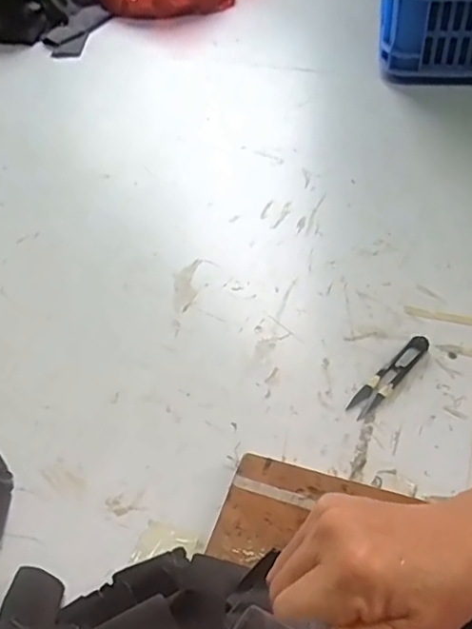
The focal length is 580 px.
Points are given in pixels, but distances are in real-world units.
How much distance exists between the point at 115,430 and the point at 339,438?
0.632ft

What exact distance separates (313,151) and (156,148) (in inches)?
8.23

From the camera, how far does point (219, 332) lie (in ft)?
1.844

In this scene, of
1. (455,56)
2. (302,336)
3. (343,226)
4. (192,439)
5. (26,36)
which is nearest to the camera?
(192,439)

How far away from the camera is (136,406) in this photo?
512 millimetres

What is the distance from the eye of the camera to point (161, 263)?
25.29 inches

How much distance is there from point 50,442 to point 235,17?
33.02 inches

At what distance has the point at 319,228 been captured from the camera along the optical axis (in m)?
0.647

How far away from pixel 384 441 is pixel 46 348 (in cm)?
34.1

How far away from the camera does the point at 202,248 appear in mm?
649

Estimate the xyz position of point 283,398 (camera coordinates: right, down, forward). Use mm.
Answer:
(42, 75, 504)

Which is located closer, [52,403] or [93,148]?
[52,403]

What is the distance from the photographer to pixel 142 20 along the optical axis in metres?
1.029

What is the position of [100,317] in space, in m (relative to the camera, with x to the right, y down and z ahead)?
(-0.137, 0.004, 0.595)

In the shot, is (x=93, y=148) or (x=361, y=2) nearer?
(x=93, y=148)

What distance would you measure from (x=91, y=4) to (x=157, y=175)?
51.4cm

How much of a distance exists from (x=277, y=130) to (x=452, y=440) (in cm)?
47.5

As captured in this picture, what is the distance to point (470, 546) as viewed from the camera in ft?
0.788

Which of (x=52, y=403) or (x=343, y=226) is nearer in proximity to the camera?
(x=52, y=403)

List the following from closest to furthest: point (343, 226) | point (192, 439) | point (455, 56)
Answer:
point (192, 439) < point (343, 226) < point (455, 56)

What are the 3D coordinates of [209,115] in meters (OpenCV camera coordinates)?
(-0.035, -0.276, 0.835)

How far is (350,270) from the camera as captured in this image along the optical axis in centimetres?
60.0

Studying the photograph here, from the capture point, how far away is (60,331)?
0.595 m
